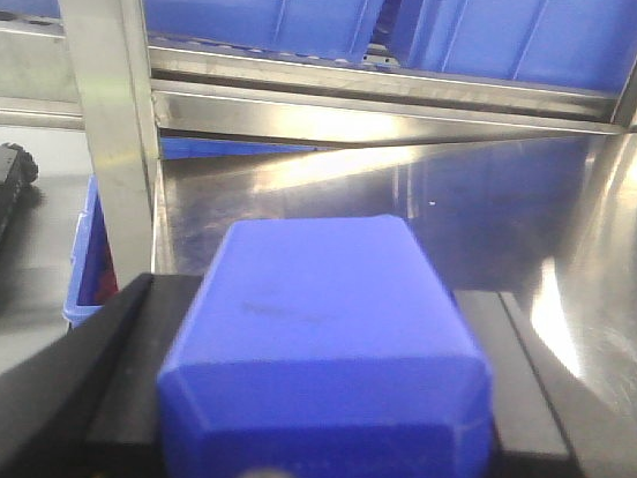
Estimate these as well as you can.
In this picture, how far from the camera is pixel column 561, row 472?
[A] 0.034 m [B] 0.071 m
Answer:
B
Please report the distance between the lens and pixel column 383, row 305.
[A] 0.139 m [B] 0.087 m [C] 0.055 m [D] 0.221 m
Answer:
B
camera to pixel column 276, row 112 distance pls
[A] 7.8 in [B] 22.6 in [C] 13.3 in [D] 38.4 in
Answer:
B
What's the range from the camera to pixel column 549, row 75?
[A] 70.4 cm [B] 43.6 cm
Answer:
A
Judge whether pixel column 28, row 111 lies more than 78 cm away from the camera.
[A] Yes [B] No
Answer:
B
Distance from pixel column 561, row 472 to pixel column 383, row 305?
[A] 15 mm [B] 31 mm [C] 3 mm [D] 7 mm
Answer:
B
